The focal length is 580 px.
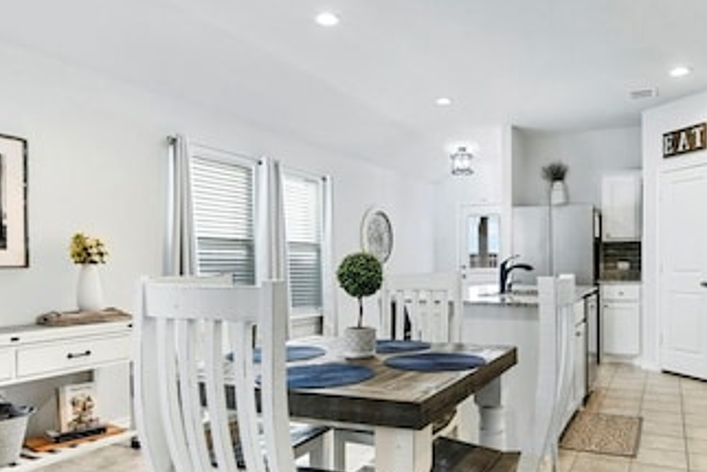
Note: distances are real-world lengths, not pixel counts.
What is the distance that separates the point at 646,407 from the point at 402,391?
11.6ft

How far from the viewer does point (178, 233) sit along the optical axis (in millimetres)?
4679

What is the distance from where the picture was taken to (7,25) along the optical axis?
11.7ft

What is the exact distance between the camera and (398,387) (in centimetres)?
162

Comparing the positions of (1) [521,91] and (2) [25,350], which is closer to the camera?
(2) [25,350]

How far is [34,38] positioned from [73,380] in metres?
2.14

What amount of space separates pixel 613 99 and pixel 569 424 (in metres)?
3.26

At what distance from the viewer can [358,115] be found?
18.9ft

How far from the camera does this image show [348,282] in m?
2.14

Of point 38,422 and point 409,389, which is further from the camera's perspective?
point 38,422

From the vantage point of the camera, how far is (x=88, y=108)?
4231mm

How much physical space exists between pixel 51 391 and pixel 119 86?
6.94ft

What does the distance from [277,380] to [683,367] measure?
17.0ft

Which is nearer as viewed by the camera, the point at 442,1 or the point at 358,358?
the point at 358,358

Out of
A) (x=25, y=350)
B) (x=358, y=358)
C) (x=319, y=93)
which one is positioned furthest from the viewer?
(x=319, y=93)

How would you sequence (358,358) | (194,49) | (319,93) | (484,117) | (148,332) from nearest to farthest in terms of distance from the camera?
(148,332)
(358,358)
(194,49)
(319,93)
(484,117)

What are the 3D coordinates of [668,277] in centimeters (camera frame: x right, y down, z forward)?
(314, 42, 538)

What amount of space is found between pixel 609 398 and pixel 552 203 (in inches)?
116

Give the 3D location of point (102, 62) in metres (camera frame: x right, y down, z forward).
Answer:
(-1.59, -1.12, 4.13)

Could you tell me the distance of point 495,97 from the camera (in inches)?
214

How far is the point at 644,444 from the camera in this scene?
3.35 meters

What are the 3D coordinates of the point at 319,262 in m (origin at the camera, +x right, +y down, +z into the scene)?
(-0.33, 0.31, 6.59)

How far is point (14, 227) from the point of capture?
3786 mm
